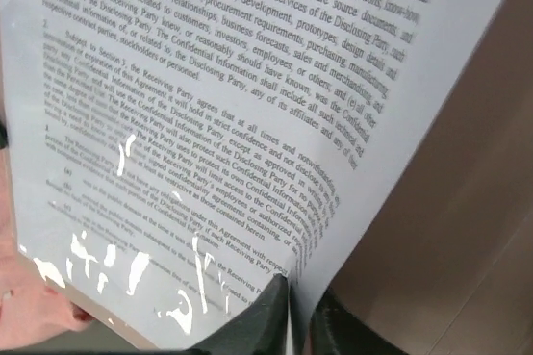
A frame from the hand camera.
Fingertips to the salmon-pink cloth seen at (35, 314): how far (meters)?
About 0.250 m

